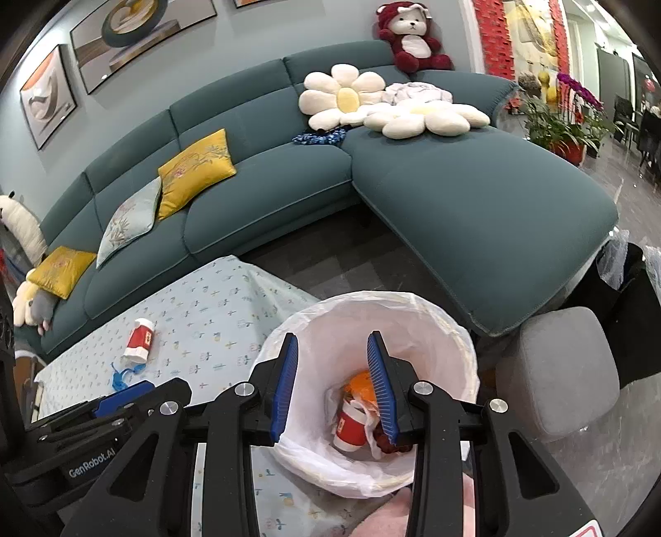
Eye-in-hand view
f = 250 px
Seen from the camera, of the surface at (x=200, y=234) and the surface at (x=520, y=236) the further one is the surface at (x=200, y=234).
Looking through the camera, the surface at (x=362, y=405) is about 37 cm away.
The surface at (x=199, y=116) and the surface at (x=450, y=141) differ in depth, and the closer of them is the surface at (x=450, y=141).
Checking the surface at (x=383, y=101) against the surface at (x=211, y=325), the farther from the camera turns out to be the surface at (x=383, y=101).
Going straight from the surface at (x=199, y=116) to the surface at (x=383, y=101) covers 103 cm.
